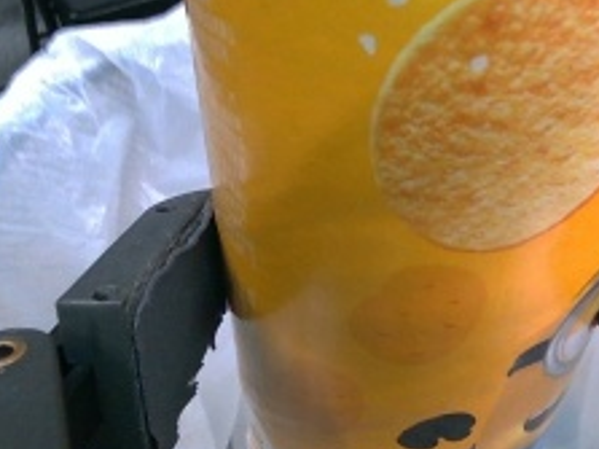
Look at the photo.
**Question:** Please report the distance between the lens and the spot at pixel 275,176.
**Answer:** 65 mm

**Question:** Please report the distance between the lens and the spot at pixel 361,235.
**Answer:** 64 mm

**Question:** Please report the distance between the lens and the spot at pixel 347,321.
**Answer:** 73 mm

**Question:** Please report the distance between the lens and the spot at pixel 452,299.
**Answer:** 67 mm

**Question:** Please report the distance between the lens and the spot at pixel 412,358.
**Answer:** 74 mm

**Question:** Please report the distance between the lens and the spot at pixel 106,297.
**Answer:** 72 mm

